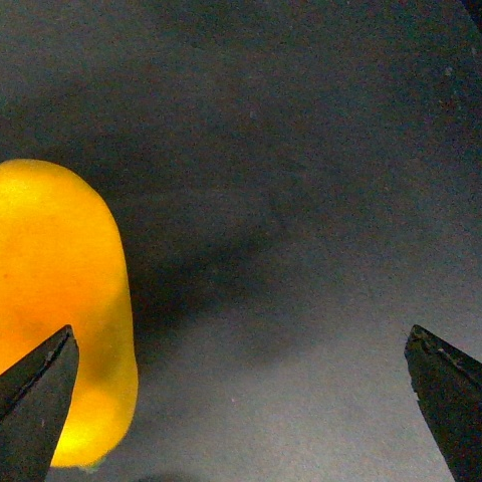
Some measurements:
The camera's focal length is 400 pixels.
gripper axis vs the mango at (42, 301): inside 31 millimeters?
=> no
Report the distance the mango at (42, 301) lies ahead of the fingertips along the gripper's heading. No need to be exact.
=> 3 centimeters forward.
